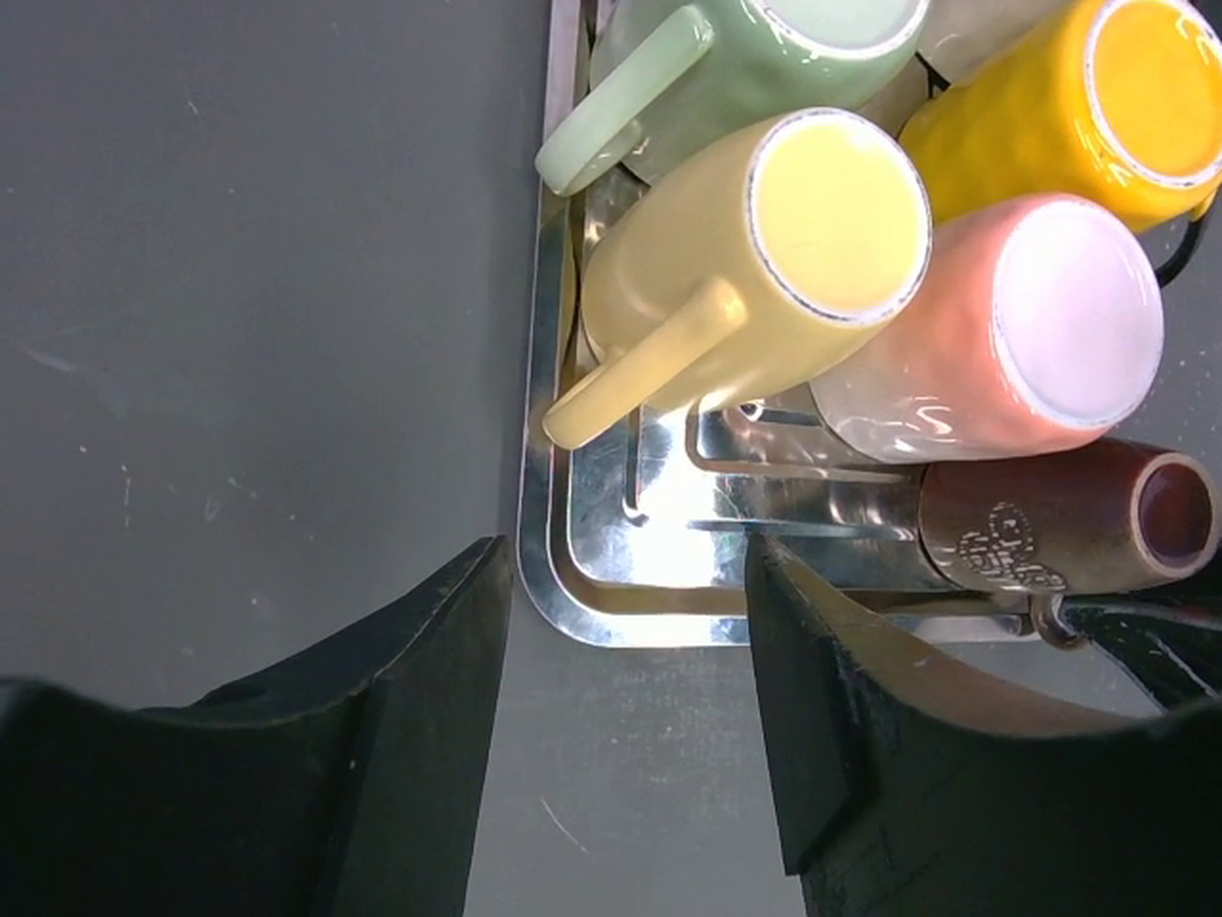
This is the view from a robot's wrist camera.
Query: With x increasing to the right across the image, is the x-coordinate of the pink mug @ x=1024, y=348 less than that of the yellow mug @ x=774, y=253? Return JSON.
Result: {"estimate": "no"}
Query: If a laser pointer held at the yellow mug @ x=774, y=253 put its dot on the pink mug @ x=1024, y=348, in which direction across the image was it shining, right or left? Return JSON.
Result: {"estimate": "right"}
